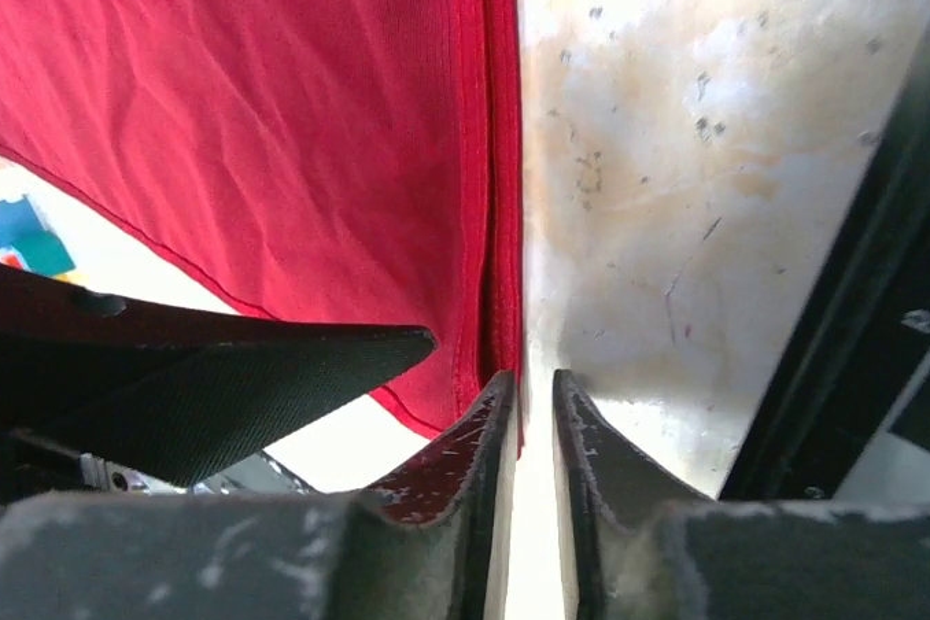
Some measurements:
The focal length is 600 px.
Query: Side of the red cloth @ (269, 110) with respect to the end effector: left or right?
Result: Left
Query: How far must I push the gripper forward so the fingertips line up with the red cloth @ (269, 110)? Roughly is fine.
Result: About 7 cm
